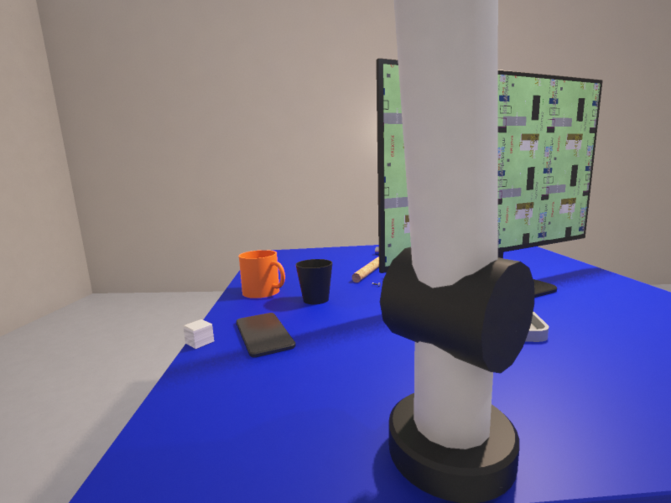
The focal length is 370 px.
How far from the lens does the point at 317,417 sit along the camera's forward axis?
429 millimetres

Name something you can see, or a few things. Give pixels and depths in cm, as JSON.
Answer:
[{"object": "phone", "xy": [264, 334], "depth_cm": 63.2}, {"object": "cube", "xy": [198, 334], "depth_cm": 60.6}, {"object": "cup", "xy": [314, 280], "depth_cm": 76.7}, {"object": "mug", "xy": [260, 273], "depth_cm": 83.1}]

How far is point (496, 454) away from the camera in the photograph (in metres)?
0.318

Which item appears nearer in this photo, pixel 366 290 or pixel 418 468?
pixel 418 468

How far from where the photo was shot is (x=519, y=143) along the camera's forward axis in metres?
0.785

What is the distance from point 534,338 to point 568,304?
0.687 feet

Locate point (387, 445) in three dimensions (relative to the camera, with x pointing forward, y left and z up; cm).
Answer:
(38.1, -5.3, -20.1)

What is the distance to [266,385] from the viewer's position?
0.497m

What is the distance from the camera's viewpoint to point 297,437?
39.8cm

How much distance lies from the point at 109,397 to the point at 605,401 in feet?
6.572

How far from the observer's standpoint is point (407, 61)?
0.863ft

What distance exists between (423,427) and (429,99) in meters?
0.284

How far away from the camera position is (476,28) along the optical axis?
0.240m

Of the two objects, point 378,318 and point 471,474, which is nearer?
point 471,474

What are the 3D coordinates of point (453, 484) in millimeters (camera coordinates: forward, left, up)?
(307, -98, -195)

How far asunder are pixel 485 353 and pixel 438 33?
226mm

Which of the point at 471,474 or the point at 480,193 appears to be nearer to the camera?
the point at 480,193

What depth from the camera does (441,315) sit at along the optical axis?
29.2 cm
